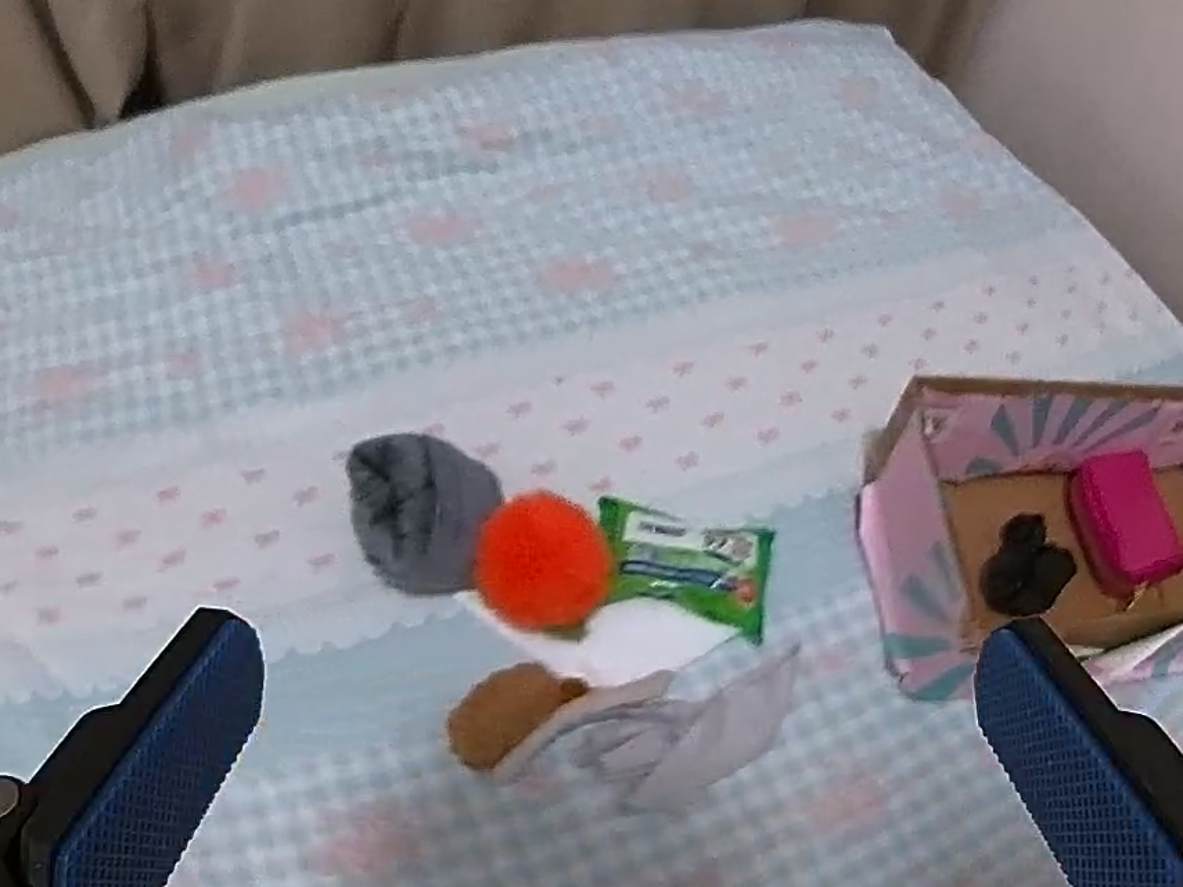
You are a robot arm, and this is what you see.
Bucketing x into two bins where bin 0 is the right half, which does the pink pouch @ x=1125, y=532 fall in, column 1 or column 0? -> column 0
Would the pink pouch @ x=1125, y=532 be in the half of this photo touching the neighbouring image if the neighbour went on the right? -> yes
